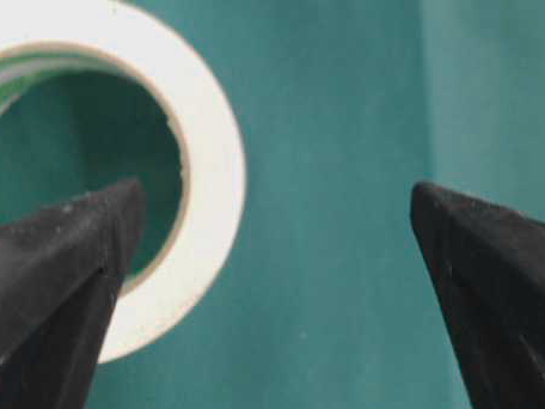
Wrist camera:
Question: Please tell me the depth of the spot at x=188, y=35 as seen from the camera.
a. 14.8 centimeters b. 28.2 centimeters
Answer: b

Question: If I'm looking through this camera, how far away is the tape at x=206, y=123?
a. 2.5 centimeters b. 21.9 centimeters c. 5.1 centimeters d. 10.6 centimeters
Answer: b

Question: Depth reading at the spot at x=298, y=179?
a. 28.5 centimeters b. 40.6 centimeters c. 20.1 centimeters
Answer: a

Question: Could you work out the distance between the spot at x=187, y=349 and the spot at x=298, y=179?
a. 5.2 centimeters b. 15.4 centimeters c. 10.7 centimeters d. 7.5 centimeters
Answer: d

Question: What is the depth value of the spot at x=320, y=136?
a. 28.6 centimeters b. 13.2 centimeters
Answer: a

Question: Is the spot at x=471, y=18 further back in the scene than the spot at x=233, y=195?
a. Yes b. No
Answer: a

